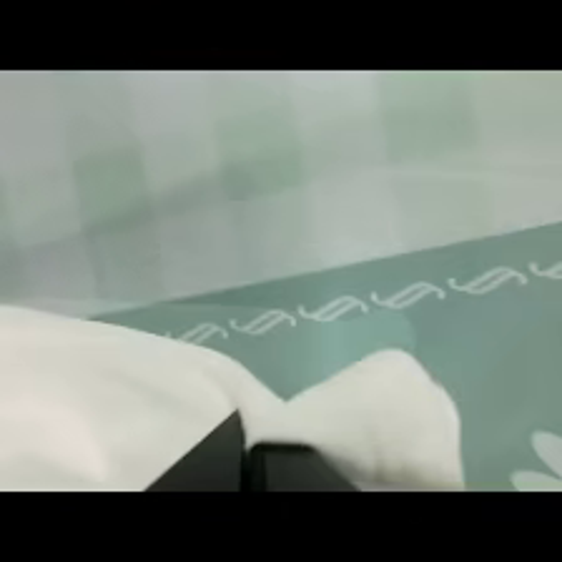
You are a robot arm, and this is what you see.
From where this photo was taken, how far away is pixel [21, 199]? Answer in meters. Maybe 0.333m.
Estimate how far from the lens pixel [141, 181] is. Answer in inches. 12.5in, roughly.
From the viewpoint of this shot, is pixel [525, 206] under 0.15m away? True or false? false
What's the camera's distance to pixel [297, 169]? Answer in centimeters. It's about 29.9cm away.
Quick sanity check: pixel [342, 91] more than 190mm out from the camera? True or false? true
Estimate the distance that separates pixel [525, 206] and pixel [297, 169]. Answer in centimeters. Roughly 11.2cm.
